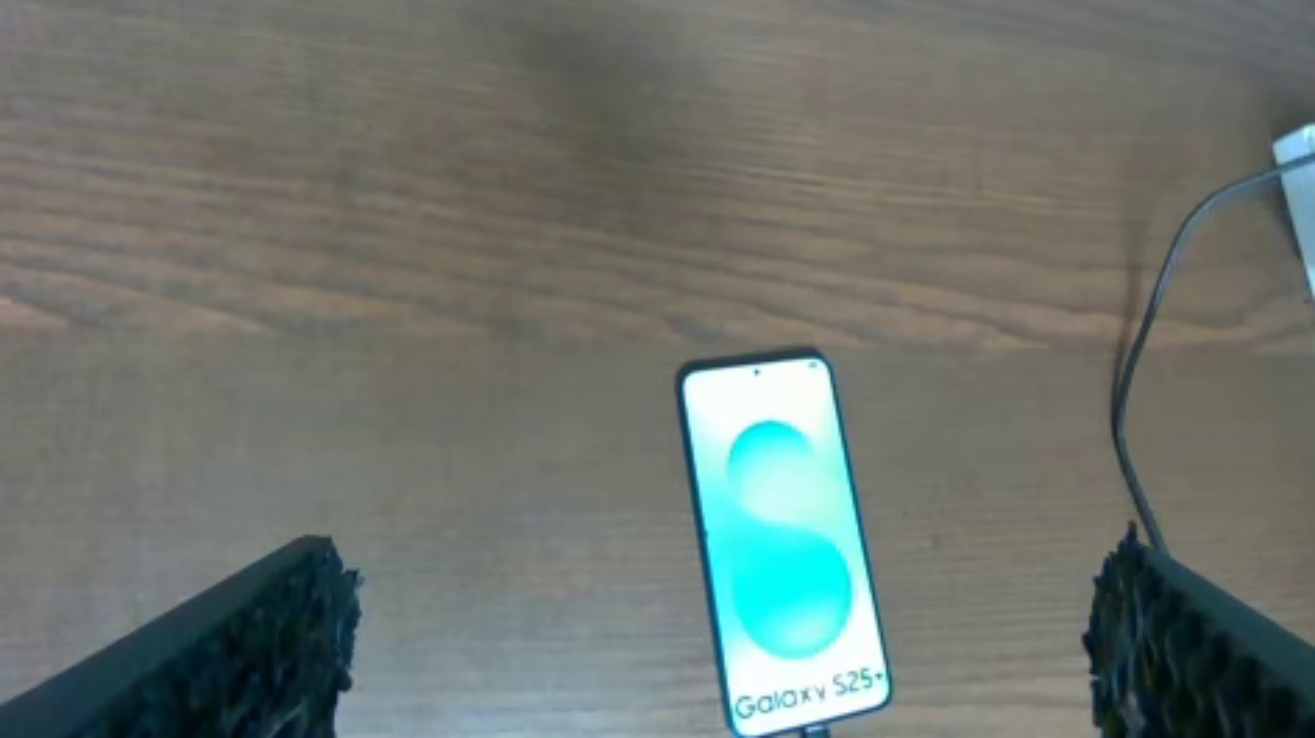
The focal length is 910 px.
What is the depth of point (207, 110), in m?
0.39
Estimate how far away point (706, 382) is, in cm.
41.3
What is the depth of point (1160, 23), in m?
0.59
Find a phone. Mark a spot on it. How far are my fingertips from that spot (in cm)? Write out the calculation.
Where the fingertips would meet: at (722, 591), depth ~ 9.5 cm
Phone: at (775, 508), depth ~ 40.3 cm
Ahead = object depth - fingertip depth = 40.3 - 9.5 = 30.8 cm
Right of the fingertips ~ 2.1 cm
Down from the fingertips ~ 7.2 cm
Straight-line distance = sqrt(ahead**2 + right**2 + down**2) = sqrt(30.8**2 + 2.1**2 + 7.2**2) = 31.7 cm
